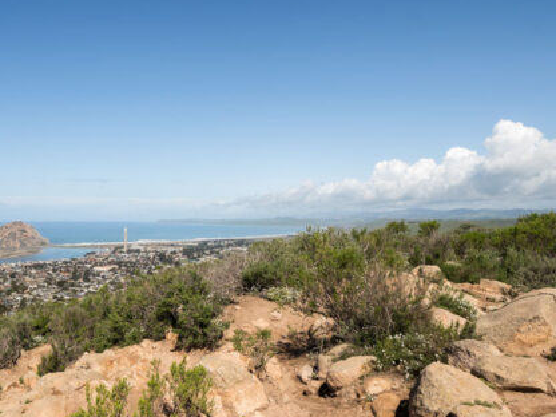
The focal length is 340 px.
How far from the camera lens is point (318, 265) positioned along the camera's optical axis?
320 inches

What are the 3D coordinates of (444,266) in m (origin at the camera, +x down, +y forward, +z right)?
(2.55, 15.54, 6.72)

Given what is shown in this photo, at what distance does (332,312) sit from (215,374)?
3.23 m

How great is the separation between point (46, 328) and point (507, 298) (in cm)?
1543

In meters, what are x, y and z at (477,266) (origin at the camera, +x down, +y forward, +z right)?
(2.53, 15.61, 8.02)

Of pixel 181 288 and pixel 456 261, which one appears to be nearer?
pixel 181 288

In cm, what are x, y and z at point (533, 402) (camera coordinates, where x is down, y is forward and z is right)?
(274, 525, 346)

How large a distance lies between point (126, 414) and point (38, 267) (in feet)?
154

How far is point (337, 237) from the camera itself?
12.4m

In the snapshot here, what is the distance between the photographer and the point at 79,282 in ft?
99.4

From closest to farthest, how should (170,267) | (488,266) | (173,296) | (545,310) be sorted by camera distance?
(545,310) < (173,296) < (170,267) < (488,266)

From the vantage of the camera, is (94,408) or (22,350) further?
(22,350)

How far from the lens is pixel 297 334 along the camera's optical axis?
9.04 metres

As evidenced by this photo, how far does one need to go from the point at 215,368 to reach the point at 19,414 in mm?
3242

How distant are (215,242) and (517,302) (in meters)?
61.6

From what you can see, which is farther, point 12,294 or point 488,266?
point 12,294

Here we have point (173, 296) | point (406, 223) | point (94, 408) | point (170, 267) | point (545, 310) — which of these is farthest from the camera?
point (406, 223)

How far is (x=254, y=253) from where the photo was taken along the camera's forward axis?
14970 mm

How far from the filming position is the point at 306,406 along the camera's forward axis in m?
5.92

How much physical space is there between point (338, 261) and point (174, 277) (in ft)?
19.1

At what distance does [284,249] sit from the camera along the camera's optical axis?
50.1 feet

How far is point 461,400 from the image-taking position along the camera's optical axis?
452 cm

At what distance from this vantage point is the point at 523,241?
18.6 metres
